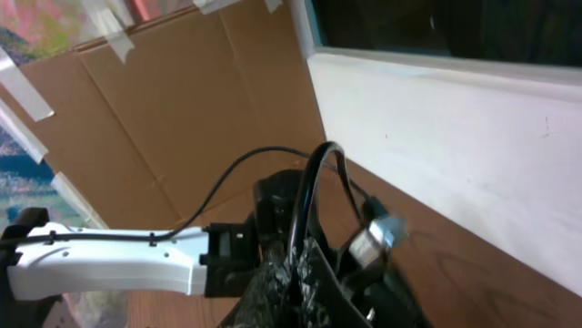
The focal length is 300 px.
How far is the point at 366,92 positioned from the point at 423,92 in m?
0.192

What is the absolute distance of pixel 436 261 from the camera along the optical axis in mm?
643

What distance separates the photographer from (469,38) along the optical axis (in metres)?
0.653

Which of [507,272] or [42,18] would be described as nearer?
[507,272]

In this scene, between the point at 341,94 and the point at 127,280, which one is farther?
the point at 341,94

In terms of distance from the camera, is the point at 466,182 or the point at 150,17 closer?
the point at 466,182

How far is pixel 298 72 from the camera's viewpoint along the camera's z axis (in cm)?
101.0

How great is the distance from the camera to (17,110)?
2.424ft

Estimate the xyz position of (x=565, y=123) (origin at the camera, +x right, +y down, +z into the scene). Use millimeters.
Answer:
(393, -56, 416)

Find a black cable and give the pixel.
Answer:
[309,183]

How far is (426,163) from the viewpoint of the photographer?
70.8cm

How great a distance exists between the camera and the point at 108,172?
34.69 inches

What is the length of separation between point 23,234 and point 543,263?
0.794 meters

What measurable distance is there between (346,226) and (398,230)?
55.5cm

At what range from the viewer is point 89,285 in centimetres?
28.7

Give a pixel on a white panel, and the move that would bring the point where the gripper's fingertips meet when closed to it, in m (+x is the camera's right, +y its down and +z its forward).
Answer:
(473, 137), offset (0.353, -0.083, 0.464)

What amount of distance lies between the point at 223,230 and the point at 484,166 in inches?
19.97

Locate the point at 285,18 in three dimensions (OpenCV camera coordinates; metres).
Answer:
(-0.007, -0.453, 0.926)

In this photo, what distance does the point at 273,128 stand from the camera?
1.050 meters
